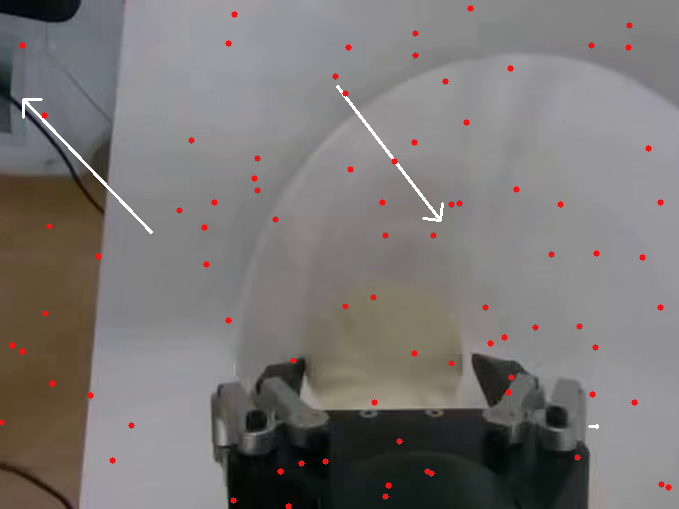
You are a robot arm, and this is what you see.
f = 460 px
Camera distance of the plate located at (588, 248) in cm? 25 cm
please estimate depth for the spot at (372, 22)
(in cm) 24 cm
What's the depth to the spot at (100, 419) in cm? 23 cm
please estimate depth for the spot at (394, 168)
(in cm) 24 cm
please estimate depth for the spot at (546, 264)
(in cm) 25 cm
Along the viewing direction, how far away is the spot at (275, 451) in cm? 14 cm
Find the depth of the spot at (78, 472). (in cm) 95 cm
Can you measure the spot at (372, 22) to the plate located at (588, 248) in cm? 17 cm
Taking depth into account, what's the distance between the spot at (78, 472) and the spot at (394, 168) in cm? 103 cm
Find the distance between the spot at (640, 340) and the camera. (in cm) 26 cm
